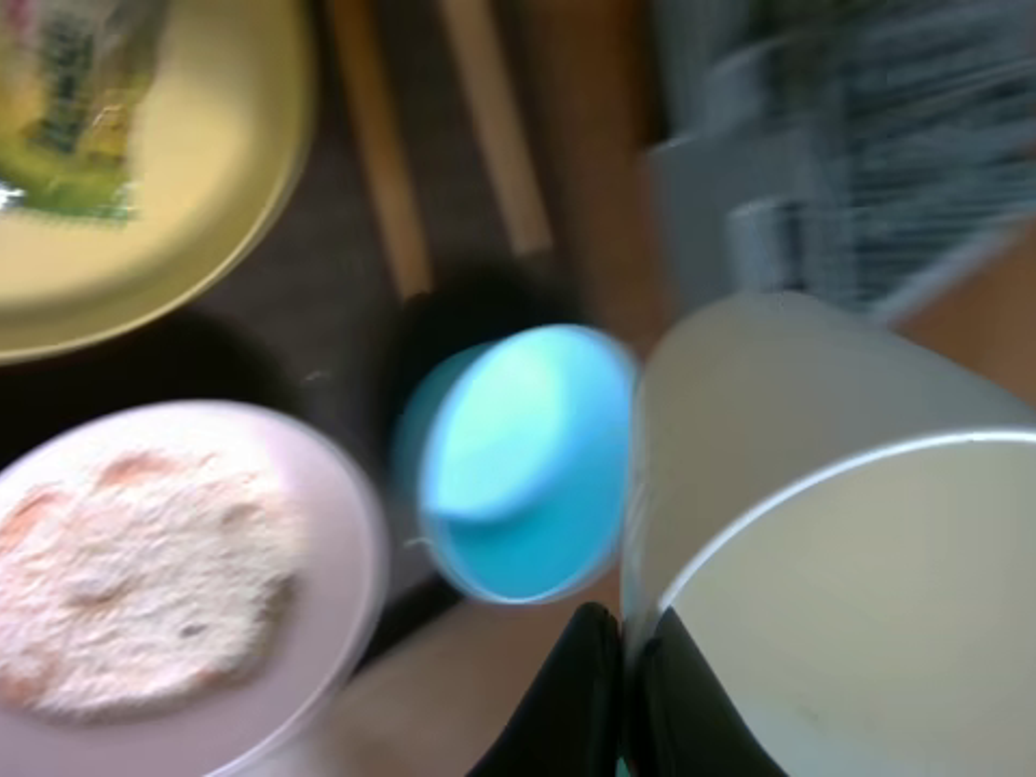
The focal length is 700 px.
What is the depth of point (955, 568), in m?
0.130
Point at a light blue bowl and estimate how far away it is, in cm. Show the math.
Position in the image: (512, 439)
Endpoints: (506, 600), (518, 335)
Size in pixels = √((518 − 506)² + (600 − 335)²) = 265 px
Actual size ≈ 11.7 cm
Distance = focal length × actual size / size in pixels = 700 × 11.7 / 265 = 30.9 cm
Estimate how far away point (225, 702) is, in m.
0.235
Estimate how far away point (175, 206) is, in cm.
22.6
